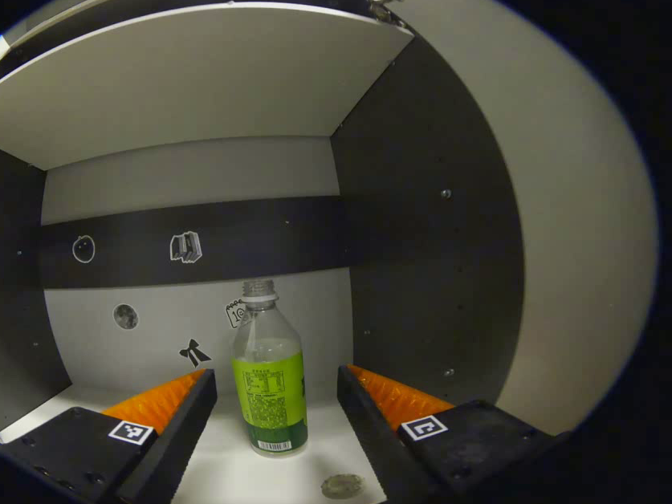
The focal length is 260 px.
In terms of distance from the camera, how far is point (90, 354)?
0.228 metres

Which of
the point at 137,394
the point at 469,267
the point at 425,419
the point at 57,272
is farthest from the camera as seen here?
the point at 137,394

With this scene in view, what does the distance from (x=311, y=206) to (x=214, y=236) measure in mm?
145

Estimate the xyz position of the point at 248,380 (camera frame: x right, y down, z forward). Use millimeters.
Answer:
(-64, 119, 175)

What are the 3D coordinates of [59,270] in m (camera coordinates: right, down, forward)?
(-0.414, 0.036, 0.217)

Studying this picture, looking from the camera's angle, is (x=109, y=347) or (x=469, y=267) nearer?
(x=469, y=267)

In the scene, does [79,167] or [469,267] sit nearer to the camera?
[469,267]

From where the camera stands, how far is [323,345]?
1.187ft

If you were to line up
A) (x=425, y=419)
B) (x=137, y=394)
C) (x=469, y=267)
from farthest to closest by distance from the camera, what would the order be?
(x=137, y=394) > (x=469, y=267) > (x=425, y=419)

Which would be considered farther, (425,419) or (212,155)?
(212,155)

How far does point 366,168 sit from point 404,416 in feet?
0.922

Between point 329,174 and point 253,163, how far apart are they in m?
0.118

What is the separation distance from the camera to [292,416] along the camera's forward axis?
18.9 centimetres

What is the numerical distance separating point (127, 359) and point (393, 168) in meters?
0.457

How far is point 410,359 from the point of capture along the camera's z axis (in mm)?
234

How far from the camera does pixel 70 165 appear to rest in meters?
0.226

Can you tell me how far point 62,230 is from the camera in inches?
8.73

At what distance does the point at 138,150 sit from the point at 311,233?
312mm

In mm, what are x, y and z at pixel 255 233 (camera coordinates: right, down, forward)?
(-109, -30, 336)

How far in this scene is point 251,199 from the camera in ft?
1.106

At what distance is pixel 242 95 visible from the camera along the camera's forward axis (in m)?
0.230

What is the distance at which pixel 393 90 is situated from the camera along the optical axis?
20.6cm

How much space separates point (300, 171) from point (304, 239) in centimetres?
11.8
